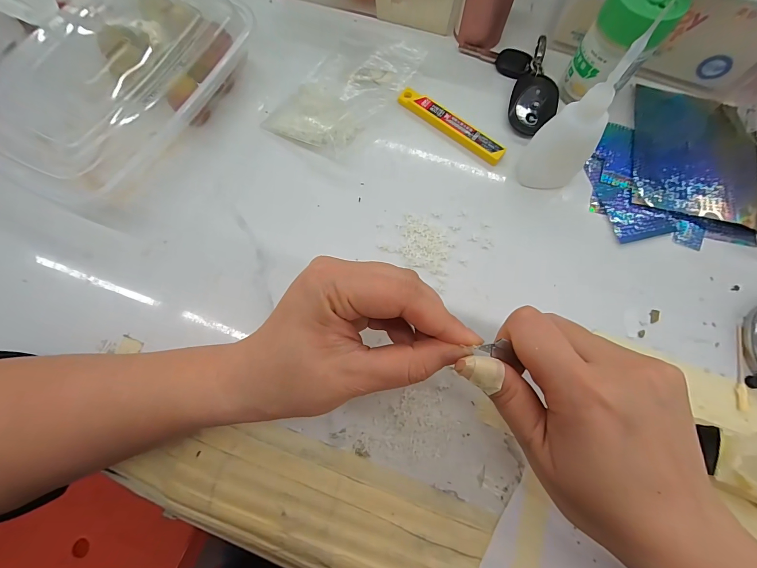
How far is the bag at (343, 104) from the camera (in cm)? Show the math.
Endpoints: (299, 142), (401, 41)
True span ≈ 12.2 cm
Span in the image = √((401 − 299)² + (142 − 41)²) = 144 px
Focal length ≈ 330 px
Depth = focal length × true span / span in the image = 330 × 12.2 / 144 = 28.0 cm
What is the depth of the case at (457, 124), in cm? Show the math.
Endpoints: (401, 92), (501, 158)
True span ≈ 10.1 cm
Span in the image = √((501 − 401)² + (158 − 92)²) = 120 px
Depth = focal length × true span / span in the image = 330 × 10.1 / 120 = 27.8 cm
